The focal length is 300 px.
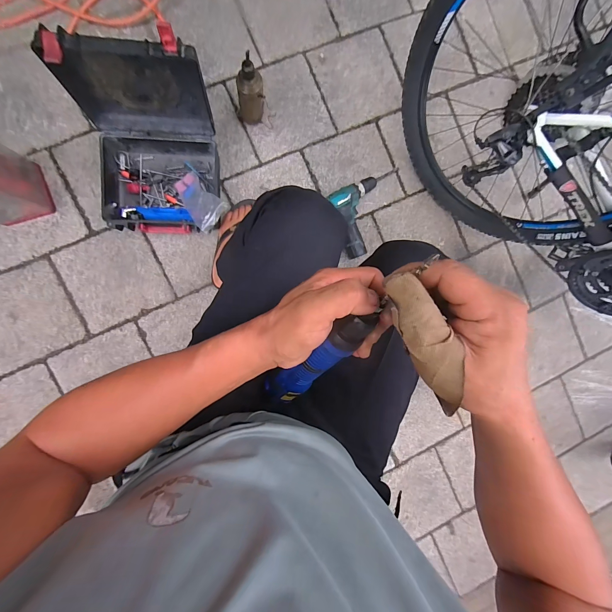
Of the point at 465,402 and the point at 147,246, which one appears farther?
the point at 147,246

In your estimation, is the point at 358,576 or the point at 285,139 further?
the point at 285,139

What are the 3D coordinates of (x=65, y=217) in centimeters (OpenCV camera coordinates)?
(-64.5, -23.9, 79.3)

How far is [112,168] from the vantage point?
0.751m

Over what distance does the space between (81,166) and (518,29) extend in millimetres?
1353

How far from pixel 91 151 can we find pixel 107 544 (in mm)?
931

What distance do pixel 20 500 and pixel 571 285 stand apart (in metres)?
1.040

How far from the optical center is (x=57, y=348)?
79.7 centimetres

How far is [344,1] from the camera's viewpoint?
84.7cm

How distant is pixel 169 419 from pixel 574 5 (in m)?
1.539

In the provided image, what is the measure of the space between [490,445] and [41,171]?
109.6cm

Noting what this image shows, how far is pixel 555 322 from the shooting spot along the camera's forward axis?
982 mm

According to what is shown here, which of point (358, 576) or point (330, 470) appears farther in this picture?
point (330, 470)

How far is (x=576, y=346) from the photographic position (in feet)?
3.281

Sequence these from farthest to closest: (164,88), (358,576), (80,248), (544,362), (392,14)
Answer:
(544,362), (392,14), (80,248), (164,88), (358,576)

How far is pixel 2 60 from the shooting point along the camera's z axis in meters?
0.746

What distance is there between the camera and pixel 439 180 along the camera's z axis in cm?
86.2

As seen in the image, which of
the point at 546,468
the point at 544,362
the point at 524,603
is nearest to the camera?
the point at 546,468

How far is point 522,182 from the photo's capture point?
3.120 feet

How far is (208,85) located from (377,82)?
48.9 centimetres

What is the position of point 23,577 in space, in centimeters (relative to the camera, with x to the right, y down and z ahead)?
(-15.6, 15.0, 16.3)

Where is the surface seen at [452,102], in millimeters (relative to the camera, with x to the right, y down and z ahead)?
(455, -631, 917)

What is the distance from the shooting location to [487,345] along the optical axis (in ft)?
0.654
